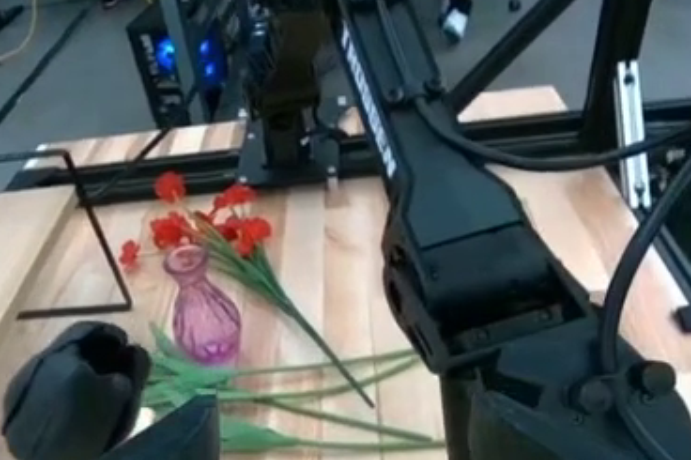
In a straight line, how far is the black tulip from the fingertips? Tell me briefly.
Answer:
About 7.3cm.
